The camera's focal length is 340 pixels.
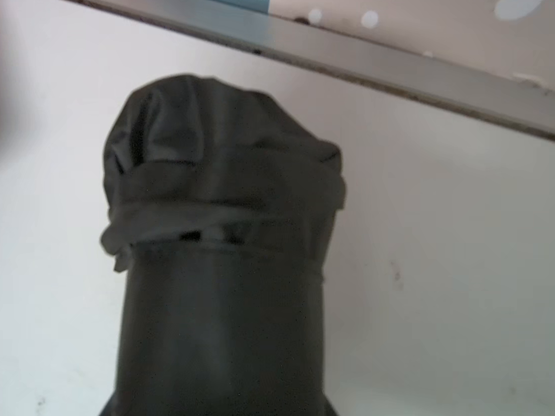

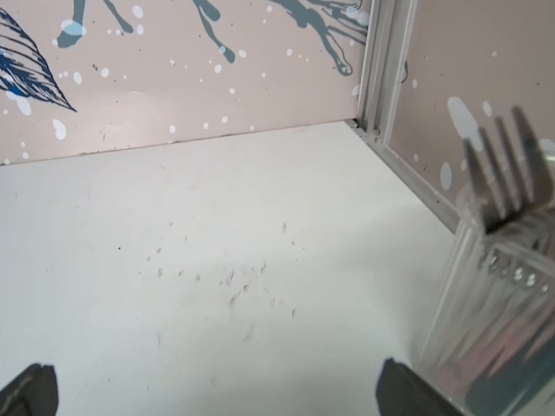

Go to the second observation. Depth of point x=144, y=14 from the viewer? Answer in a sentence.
The camera is separated from point x=144, y=14 by 16.3 inches.
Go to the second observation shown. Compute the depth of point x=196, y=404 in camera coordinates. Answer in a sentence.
From where the picture was taken, point x=196, y=404 is about 7.9 inches away.
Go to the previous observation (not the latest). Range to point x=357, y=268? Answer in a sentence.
Point x=357, y=268 sits 5.9 inches from the camera.
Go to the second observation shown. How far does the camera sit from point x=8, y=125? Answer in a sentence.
Along the camera's viewing axis, point x=8, y=125 is 16.3 inches out.
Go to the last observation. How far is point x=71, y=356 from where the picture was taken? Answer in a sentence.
From where the picture was taken, point x=71, y=356 is about 8.3 inches away.
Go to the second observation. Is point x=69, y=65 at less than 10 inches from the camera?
nope
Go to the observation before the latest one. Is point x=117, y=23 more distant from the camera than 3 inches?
yep
